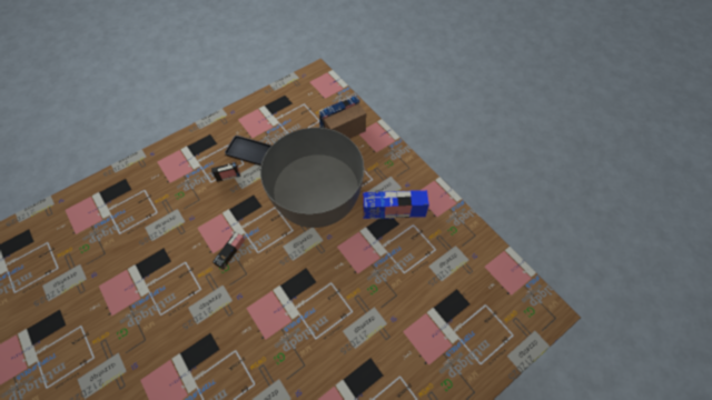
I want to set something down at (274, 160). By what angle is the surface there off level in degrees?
83

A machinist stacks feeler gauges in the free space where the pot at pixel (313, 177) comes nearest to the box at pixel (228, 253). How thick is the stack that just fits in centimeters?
8.9

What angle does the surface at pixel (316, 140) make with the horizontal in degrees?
83

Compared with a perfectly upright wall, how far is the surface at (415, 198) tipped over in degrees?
90

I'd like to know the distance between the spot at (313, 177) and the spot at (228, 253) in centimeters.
25.5

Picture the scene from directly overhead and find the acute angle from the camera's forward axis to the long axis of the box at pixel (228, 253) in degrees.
29

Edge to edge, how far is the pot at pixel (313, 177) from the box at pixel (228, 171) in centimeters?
7.6

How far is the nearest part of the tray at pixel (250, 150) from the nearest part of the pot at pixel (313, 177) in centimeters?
2.8

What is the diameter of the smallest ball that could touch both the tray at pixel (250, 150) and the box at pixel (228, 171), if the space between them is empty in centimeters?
3.1

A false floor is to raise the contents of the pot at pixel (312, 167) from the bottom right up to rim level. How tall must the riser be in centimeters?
8.7

